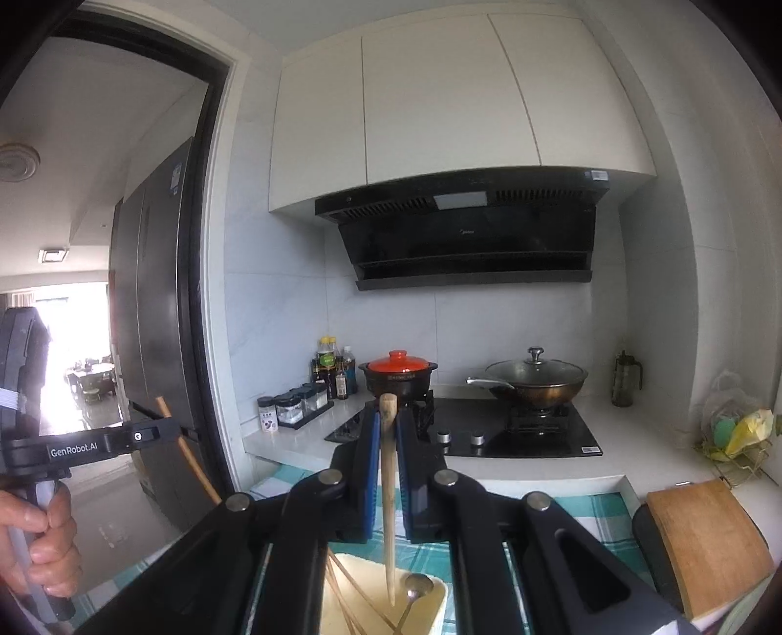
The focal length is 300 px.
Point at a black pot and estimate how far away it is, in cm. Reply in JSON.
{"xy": [411, 384], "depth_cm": 89.0}
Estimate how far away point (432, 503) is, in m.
0.075
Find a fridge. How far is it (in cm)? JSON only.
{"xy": [150, 254], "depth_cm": 87.0}
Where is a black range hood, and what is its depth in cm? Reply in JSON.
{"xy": [487, 225], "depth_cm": 88.5}
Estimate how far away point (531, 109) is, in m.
0.597
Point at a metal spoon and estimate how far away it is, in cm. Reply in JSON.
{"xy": [419, 585], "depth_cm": 26.0}
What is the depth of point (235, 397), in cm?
80.5
